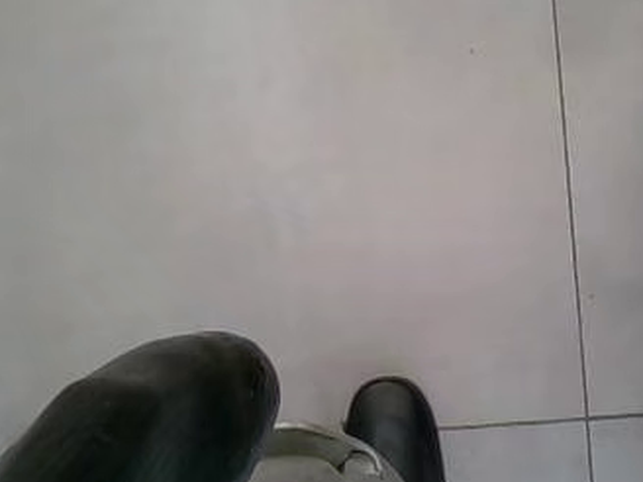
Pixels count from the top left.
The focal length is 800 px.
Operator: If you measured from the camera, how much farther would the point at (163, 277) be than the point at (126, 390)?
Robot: 59.3 centimetres
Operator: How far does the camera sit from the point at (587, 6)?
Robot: 62.0 centimetres
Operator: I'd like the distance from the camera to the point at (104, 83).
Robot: 69.1 centimetres
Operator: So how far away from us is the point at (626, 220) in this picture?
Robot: 60.6 centimetres
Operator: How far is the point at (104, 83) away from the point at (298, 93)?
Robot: 16.1 centimetres
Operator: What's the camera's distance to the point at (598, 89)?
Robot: 61.7 centimetres
